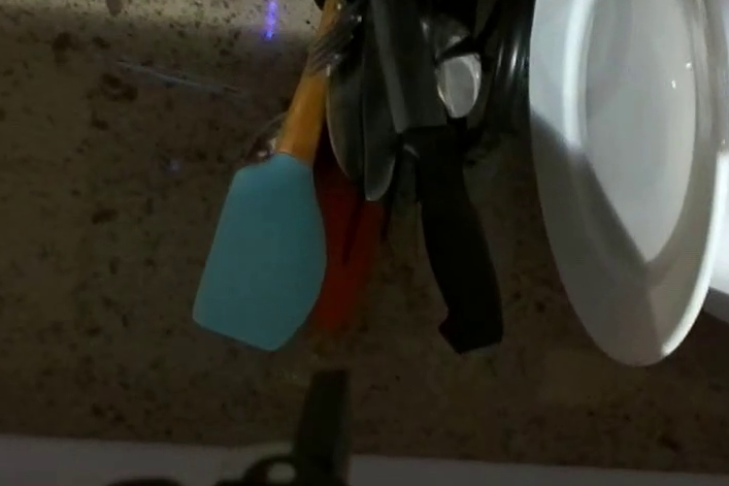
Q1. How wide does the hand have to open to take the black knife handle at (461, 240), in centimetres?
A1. Roughly 2.9 cm.

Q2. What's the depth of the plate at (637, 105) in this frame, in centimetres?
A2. About 34.1 cm from the camera.

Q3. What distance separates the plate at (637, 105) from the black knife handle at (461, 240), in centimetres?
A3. The distance is about 9.9 cm.

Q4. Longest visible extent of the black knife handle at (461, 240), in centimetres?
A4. It's 10.7 cm long.

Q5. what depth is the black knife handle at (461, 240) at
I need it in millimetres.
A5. The camera is 357 mm from the black knife handle at (461, 240).

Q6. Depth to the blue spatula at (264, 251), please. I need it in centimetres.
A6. About 35.7 cm from the camera.

